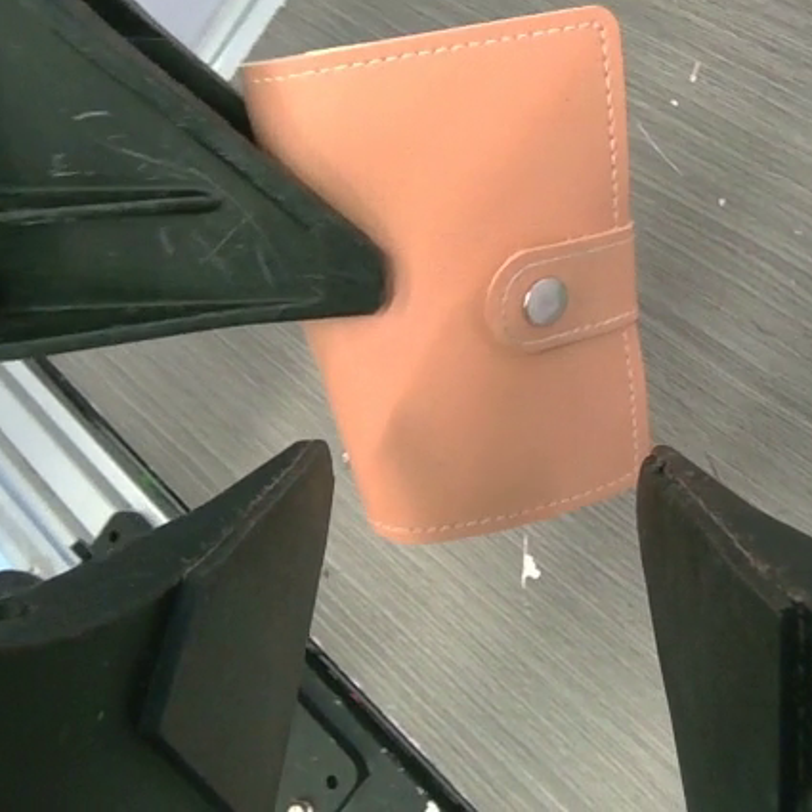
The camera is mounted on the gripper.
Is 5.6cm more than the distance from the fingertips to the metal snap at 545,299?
yes
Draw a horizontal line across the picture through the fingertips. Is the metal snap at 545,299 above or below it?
above
